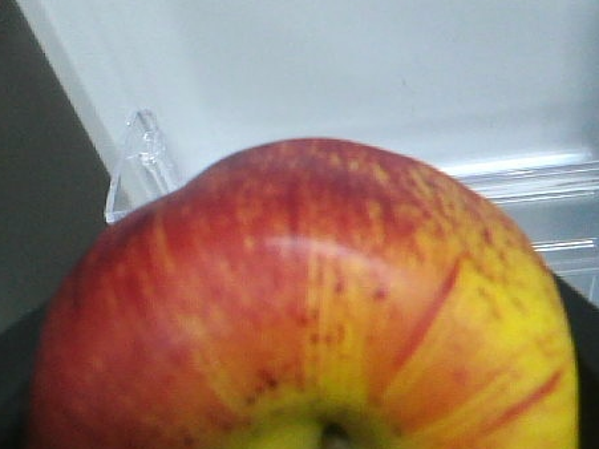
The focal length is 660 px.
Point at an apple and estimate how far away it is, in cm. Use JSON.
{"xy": [319, 307], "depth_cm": 7.1}
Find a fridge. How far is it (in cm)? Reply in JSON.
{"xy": [510, 9], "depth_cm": 34.5}
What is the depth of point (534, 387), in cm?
7.4
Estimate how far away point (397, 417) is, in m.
0.07
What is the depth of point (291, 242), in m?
0.07
